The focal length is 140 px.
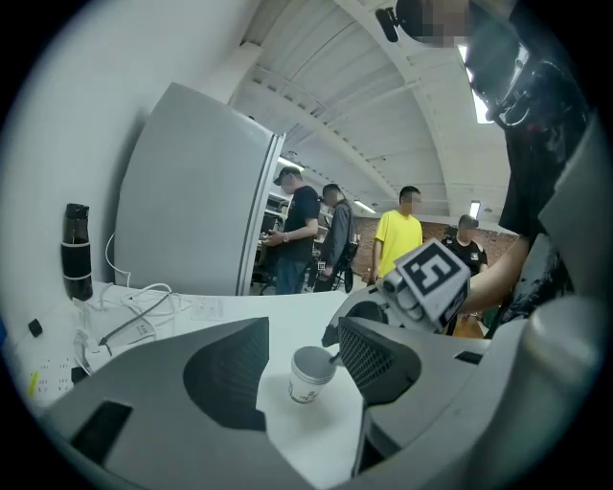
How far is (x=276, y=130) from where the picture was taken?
229.3cm

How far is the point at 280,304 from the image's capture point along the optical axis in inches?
22.05

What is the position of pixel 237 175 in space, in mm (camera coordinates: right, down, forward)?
(-275, -283, 516)

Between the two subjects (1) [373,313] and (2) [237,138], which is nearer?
(1) [373,313]

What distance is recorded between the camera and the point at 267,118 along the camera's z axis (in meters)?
1.960

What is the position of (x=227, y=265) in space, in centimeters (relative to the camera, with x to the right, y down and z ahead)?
(-33.2, 8.4, 56.8)

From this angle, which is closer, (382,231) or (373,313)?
(373,313)

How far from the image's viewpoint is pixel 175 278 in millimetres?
432

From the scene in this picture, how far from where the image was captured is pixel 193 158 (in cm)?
39.3

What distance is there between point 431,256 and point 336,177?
412.9cm

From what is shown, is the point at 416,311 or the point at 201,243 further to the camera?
the point at 201,243

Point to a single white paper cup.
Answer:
(312, 373)

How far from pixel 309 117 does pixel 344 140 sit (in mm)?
775

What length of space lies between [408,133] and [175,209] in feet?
9.222

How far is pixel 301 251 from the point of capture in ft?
3.922

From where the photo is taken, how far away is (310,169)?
3.648m

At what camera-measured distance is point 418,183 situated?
272.0 cm

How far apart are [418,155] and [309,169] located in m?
2.584

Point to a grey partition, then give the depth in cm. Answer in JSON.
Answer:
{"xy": [200, 200], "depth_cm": 45.0}
